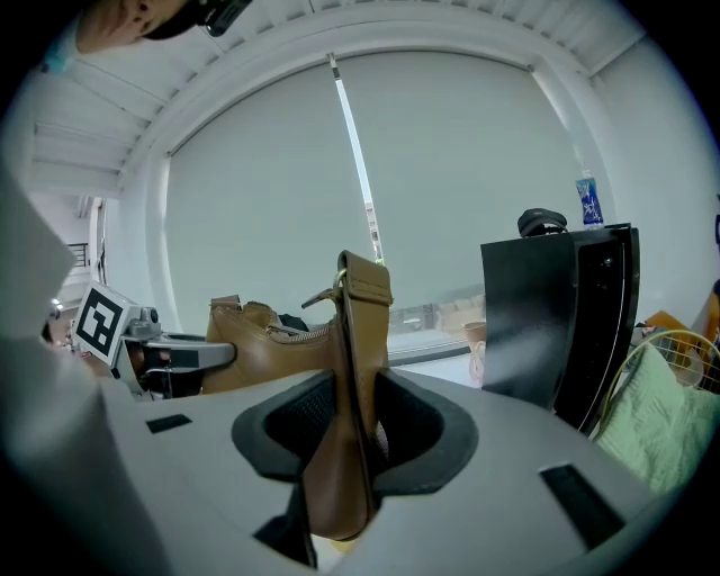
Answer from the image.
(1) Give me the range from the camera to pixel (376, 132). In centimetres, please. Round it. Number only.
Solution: 73
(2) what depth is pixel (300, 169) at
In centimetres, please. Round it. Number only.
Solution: 82
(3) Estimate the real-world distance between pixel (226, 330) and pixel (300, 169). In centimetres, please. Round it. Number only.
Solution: 99
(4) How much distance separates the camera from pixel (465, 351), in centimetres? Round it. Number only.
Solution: 96
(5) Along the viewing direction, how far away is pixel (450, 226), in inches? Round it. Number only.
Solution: 31
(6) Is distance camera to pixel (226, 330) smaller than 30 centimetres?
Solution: Yes
